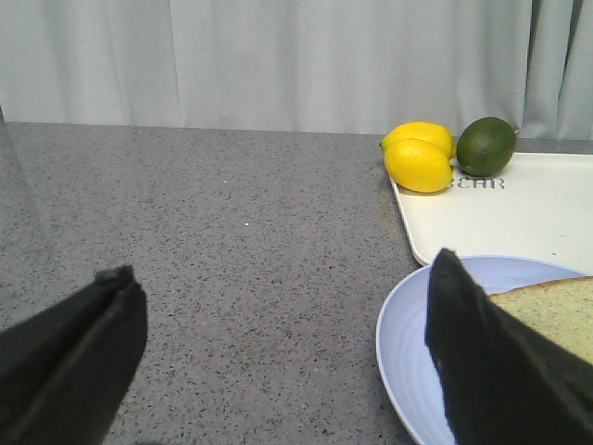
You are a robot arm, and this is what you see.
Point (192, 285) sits 397 mm from the camera.
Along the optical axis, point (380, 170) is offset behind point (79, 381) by 526 mm.
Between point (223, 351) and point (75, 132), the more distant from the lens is point (75, 132).
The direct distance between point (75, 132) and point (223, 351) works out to 518 mm.
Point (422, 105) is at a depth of 691 mm.
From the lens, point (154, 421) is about 284 mm away.
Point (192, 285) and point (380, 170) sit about 309 mm from each other.
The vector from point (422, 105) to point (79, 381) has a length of 679 mm.
